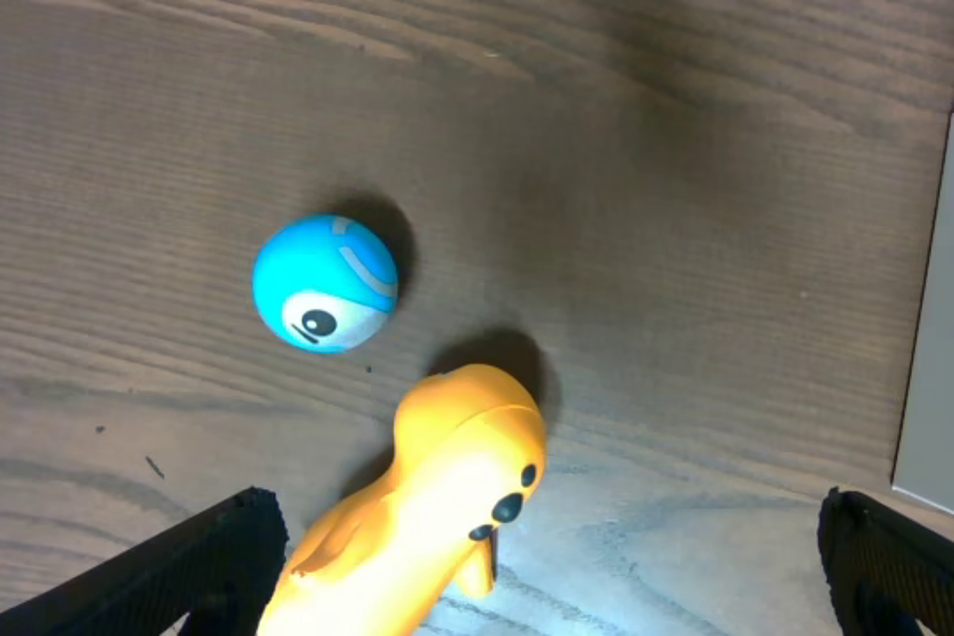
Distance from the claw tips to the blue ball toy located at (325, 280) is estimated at 16.1 cm.
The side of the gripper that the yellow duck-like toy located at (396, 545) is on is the left.
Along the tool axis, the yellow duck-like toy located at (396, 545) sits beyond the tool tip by 8.2 cm.
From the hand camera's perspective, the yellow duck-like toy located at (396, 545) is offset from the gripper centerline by 9.6 cm down.
